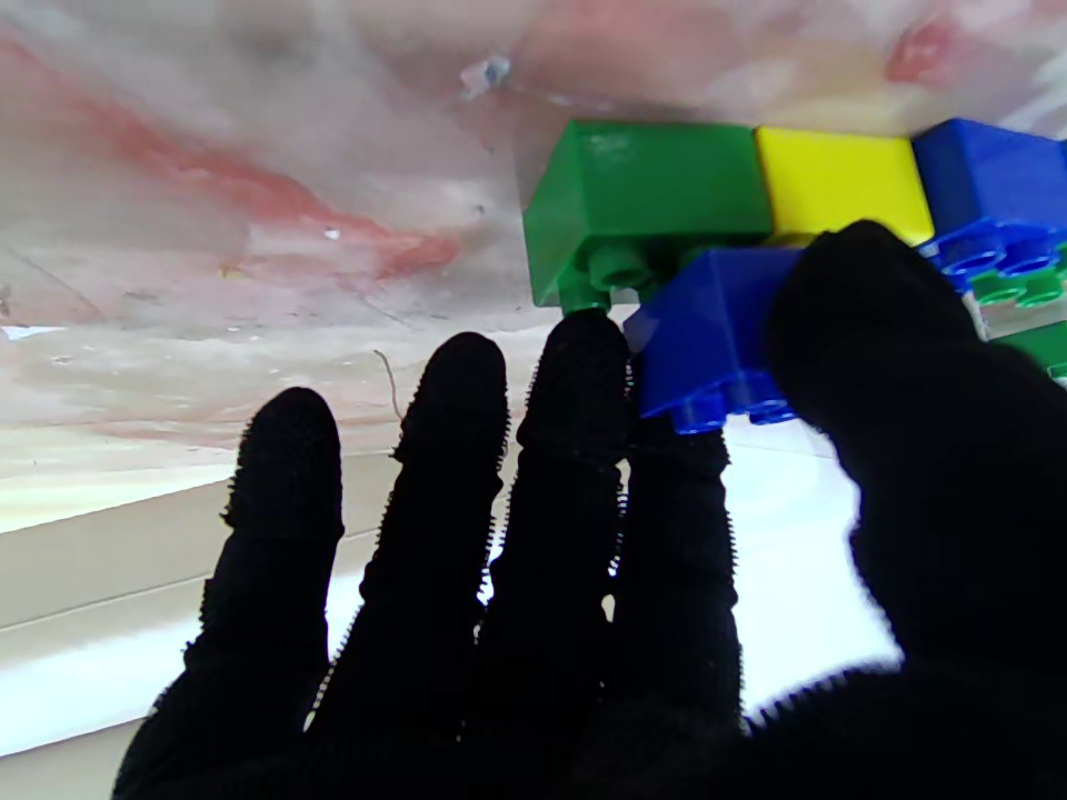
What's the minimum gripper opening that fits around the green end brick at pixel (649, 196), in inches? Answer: 1.0
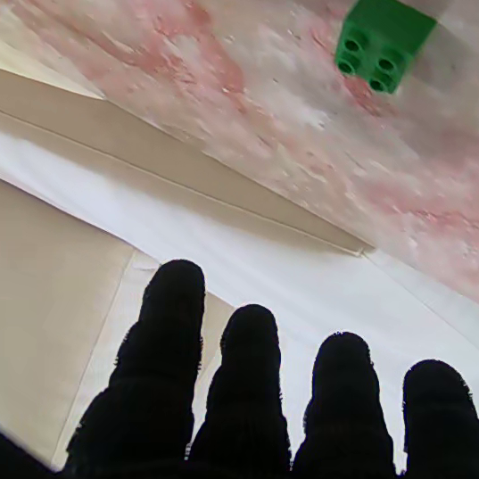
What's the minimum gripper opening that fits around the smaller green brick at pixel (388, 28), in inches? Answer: 1.2
